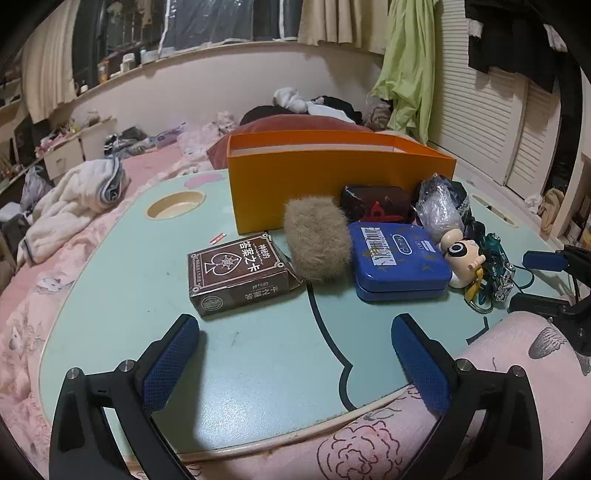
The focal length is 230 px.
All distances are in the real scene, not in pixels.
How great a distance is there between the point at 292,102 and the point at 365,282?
3.655 ft

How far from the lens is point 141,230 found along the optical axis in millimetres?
194

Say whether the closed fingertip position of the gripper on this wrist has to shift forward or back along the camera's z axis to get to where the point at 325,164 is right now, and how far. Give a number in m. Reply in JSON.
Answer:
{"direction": "forward", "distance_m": 0.027}

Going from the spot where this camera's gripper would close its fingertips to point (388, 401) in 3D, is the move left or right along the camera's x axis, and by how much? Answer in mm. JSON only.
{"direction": "right", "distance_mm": 42}

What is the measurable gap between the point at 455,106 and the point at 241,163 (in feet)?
3.58

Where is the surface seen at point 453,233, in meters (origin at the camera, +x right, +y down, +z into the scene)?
(0.109, -0.012, 0.129)

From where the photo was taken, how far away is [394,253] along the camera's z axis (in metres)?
0.13

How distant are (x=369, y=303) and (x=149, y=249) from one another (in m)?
0.18

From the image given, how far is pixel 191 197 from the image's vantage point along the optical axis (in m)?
0.26

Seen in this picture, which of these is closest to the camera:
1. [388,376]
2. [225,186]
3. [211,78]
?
[388,376]

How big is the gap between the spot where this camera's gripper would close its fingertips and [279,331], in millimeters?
20

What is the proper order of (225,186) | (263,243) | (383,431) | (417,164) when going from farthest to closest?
(225,186) > (417,164) > (263,243) > (383,431)

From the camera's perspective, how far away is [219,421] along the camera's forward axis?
0.240 ft

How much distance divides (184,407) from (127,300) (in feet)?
0.29

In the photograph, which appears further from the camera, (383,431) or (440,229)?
(440,229)

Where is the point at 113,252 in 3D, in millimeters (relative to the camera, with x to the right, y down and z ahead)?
(-172, 0, 166)

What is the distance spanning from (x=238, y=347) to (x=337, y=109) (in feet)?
4.06

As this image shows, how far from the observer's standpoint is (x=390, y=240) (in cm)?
14.1

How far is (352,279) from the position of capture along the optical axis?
0.14 meters

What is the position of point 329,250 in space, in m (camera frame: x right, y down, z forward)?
(0.019, -0.001, 0.124)

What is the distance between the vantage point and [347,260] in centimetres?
12.6

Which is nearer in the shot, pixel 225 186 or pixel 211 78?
pixel 225 186

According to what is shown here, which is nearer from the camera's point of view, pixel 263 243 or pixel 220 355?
pixel 220 355

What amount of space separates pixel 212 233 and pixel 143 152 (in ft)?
4.30

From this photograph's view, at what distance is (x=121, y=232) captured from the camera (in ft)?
0.64

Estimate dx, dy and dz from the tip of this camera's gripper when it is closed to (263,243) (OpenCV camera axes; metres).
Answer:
(-0.019, -0.040, 0.007)

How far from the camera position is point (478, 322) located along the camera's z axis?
0.11m
